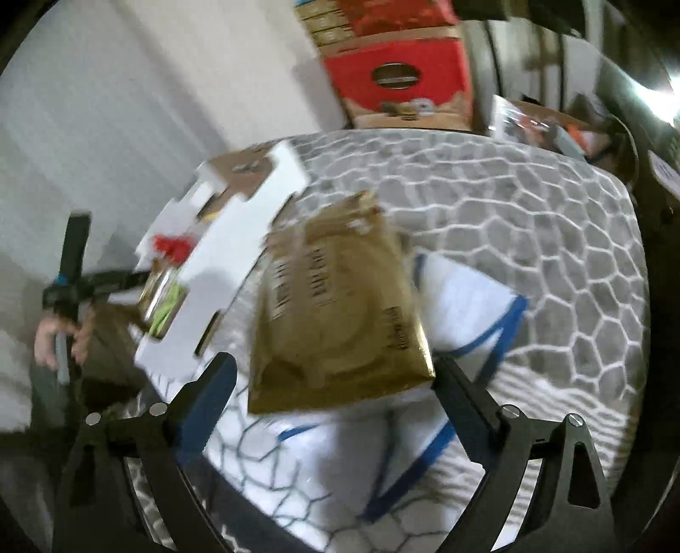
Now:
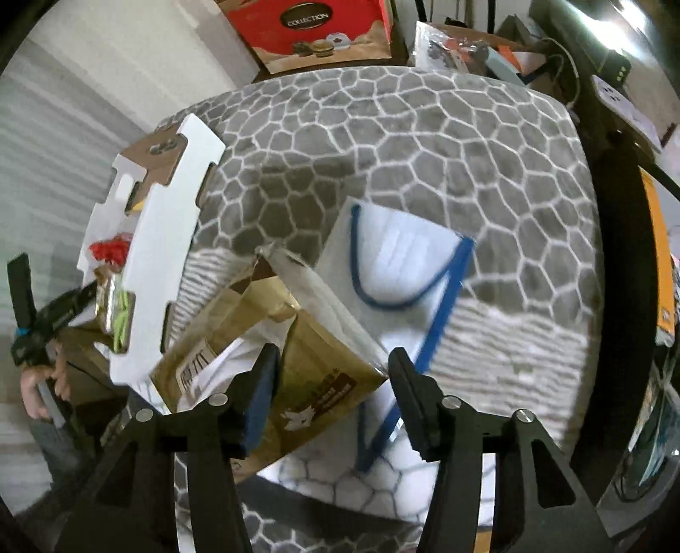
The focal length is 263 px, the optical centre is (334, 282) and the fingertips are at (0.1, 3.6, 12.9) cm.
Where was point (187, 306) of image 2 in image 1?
[235, 321]
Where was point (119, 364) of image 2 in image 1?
[148, 349]
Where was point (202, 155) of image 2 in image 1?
[284, 185]
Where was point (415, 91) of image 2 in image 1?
[492, 161]
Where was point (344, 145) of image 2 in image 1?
[421, 202]
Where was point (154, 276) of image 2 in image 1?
[211, 280]
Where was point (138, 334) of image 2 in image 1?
[178, 329]
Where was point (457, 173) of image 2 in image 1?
[523, 243]
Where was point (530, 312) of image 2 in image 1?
[576, 386]
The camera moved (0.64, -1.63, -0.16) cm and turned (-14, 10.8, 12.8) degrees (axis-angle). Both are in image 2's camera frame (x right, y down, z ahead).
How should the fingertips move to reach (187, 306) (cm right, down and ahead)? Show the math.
Match in image 1: (235, 321)
Lens distortion: large, but it mostly cancels out here
Corrected for the turn = (235, 321) rotated by (14, -10.8, -12.8) degrees = (181, 286)
Disparity in y = 286 - 306 = -20 px
Pixels from centre = 286 - 282 = 4 px
Depth = (focal length × move down - pixels from centre × move ahead) / disparity = (263 × (-1.63) - 4 × (-0.16)) / (-20) = (-428.69 - (-0.64)) / (-20) = -428.05 / (-20) = 21.4 cm
Right of the camera ≈ -13.5 cm
Down from the camera ≈ 2.2 cm
Offset = (right, down, depth) - fingertips = (-13.5, 2.2, 21.4) - (0.1, 3.6, 12.9) = (-13.6, -1.4, 8.5) cm
Between the fingers? no
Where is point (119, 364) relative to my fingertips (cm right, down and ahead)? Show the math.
Match in image 1: (148, 349)
Lens distortion: too large to triangulate
Depth by eye ≈ 15.2 cm
Right of the camera ≈ -17.5 cm
Down from the camera ≈ 6.6 cm
Offset = (right, down, depth) - fingertips = (-17.5, 6.6, 15.2) - (0.1, 3.6, 12.9) = (-17.6, 3.0, 2.3) cm
Between the fingers? no
